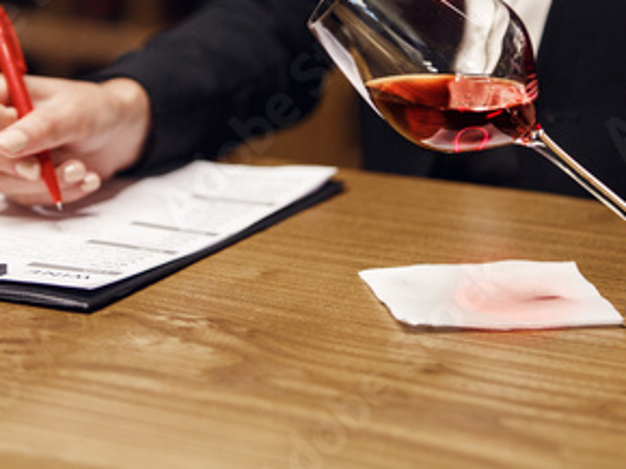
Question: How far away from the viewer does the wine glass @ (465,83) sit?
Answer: The wine glass @ (465,83) appears at a camera distance of 90.3 cm.

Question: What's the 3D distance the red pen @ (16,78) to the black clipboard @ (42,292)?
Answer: The distance of the red pen @ (16,78) from the black clipboard @ (42,292) is about 18.6 cm.

